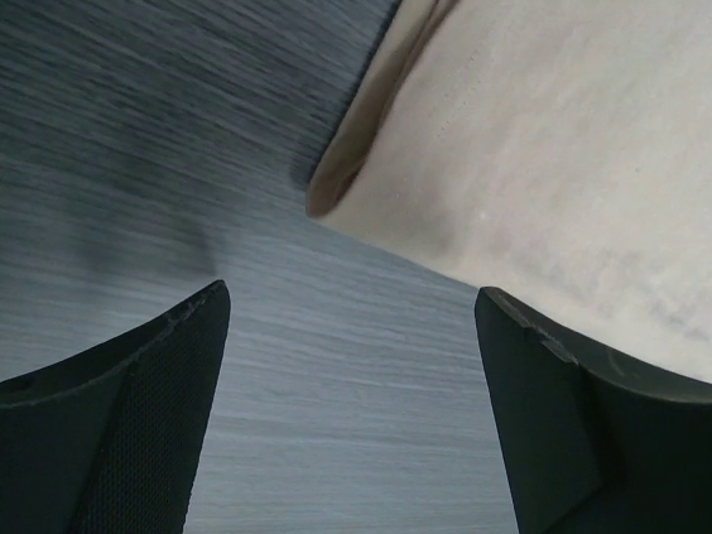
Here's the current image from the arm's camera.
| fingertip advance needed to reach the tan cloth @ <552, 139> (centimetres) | 5.8 |
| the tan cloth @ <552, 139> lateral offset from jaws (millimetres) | right 71 |
